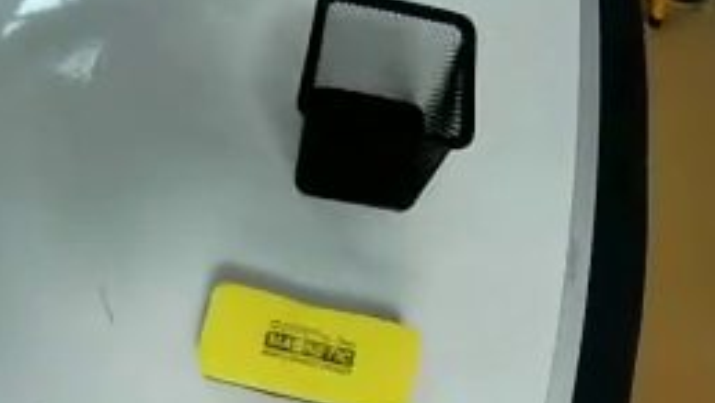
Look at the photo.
how far away is the yellow eraser at <263, 340> from the camera in this shot
Approximately 28.5 centimetres.

Give your best guess for how wide the yellow eraser at <263, 340> is.
Maybe 4.7 centimetres.

Report the longest visible dimension of the yellow eraser at <263, 340>.
I'd guess 11.0 centimetres.

